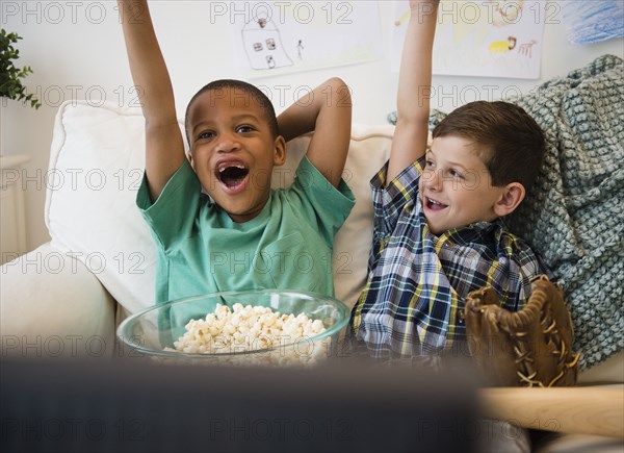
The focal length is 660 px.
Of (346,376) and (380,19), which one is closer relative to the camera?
(346,376)

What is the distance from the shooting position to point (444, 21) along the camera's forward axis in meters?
1.76

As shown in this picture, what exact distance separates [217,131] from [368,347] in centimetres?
50

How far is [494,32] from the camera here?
1.77 m

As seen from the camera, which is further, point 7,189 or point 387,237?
point 7,189

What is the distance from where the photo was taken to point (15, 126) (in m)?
1.79

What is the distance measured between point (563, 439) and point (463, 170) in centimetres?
50

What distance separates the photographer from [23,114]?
5.87 ft

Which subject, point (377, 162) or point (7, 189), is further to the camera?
point (7, 189)

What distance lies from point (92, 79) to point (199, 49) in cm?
30

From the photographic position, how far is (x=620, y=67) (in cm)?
143

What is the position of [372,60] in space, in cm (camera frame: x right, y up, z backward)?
(16, 45, -179)

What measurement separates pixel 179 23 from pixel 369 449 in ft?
5.65

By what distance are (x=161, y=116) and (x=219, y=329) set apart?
0.43 meters

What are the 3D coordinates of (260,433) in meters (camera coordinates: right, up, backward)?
(-0.02, -0.07, -0.22)

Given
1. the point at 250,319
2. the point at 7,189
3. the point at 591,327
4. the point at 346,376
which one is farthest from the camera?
the point at 7,189

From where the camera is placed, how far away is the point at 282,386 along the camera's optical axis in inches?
8.7

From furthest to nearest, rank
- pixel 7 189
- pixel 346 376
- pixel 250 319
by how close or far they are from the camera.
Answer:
pixel 7 189, pixel 250 319, pixel 346 376

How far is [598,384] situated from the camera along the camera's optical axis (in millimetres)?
1329

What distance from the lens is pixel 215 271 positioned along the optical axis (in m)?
1.24

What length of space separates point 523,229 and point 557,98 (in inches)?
10.6

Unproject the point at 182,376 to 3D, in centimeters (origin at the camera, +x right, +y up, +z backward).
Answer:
(-4, -5, -23)

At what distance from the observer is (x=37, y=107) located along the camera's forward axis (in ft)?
5.64
